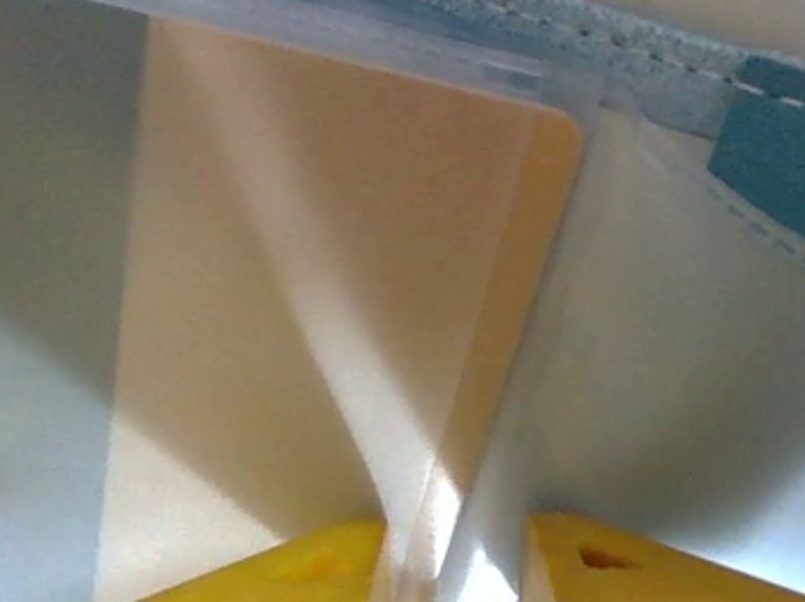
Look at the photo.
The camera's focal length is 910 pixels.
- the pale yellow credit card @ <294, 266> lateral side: Left
